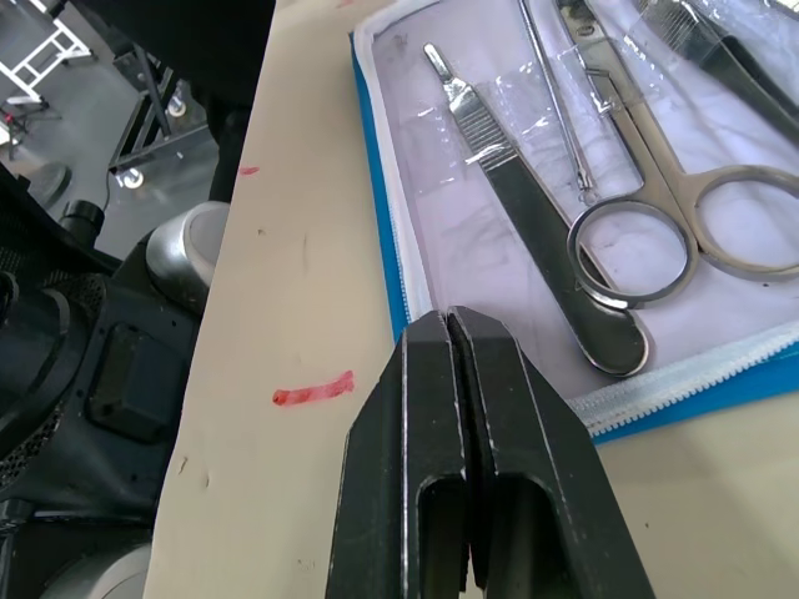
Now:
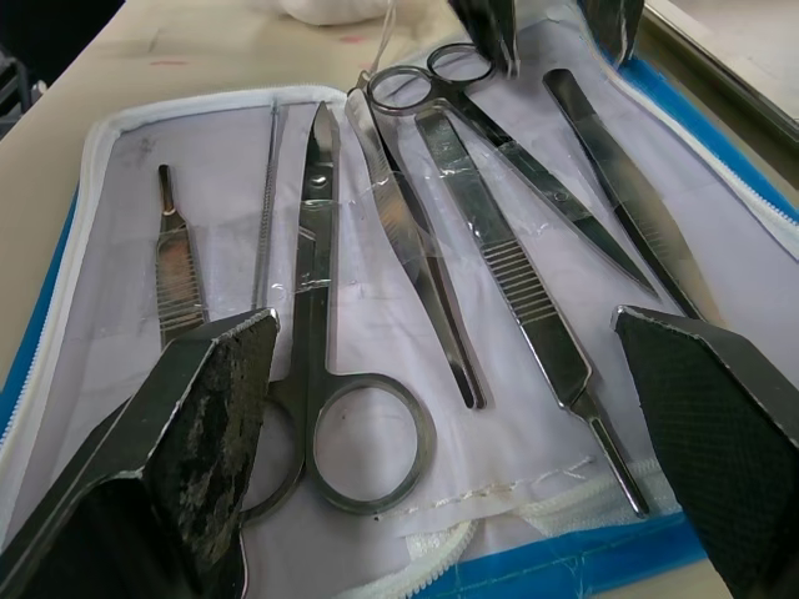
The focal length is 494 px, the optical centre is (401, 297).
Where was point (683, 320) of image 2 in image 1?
out of view
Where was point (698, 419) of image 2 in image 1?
on the gripper
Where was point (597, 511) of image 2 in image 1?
out of view
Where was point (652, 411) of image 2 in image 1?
out of view
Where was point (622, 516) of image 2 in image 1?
out of view
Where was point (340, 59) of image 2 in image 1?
out of view
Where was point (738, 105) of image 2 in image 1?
out of view
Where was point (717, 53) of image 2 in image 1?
out of view
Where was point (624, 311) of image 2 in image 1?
out of view
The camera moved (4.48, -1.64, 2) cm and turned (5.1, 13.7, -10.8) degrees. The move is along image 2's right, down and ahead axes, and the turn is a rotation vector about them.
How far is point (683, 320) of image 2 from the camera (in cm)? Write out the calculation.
Same point in image 1: out of view, so can't triangulate
Estimated depth ≈ 8.4 cm
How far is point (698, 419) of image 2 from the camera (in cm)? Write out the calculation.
Same point in image 1: it moves with the camera, so can't triangulate
Estimated depth ≈ 7.2 cm
